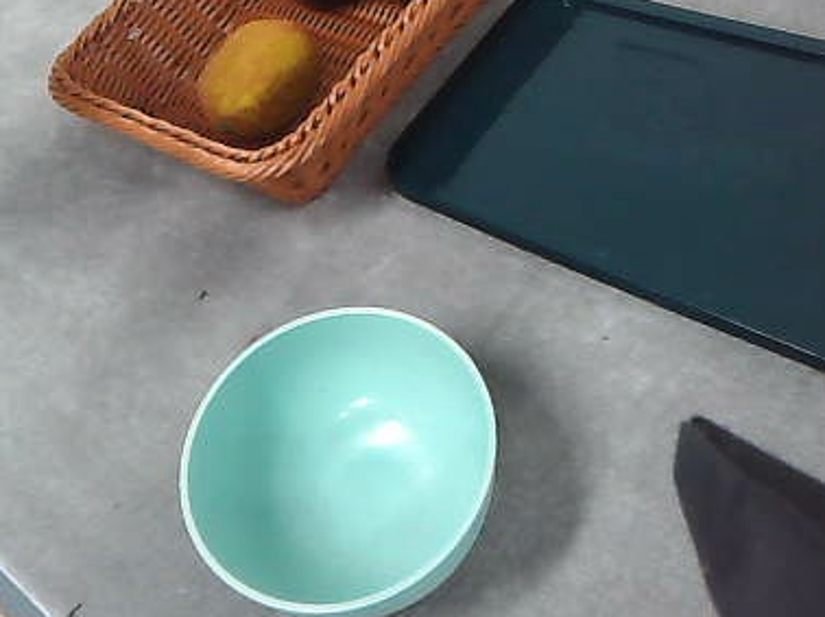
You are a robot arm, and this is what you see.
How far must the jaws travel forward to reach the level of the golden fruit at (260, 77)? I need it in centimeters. 39.8 cm
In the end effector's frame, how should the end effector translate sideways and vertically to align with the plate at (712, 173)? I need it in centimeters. right by 18.0 cm, down by 7.2 cm
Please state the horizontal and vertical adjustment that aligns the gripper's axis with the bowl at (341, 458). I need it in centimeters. right by 1.1 cm, down by 17.2 cm
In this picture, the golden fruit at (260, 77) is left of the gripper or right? left
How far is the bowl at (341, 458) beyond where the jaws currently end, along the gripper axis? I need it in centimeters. 24.3 cm
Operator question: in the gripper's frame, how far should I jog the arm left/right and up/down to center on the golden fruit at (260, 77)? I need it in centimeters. left by 2.8 cm, down by 4.6 cm
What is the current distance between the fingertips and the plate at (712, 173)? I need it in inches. 14.7 in
